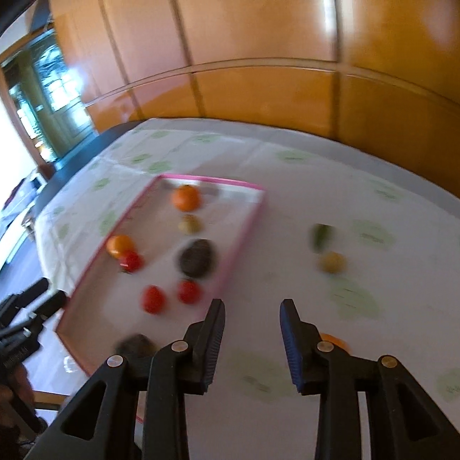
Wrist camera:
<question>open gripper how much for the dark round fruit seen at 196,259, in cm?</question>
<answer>4.2 centimetres</answer>
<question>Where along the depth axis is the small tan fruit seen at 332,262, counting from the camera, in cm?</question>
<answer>22.2 centimetres</answer>
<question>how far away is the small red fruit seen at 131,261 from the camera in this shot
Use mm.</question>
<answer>240 millimetres</answer>
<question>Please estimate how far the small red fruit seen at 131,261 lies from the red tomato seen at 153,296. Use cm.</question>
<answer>6.6 centimetres</answer>
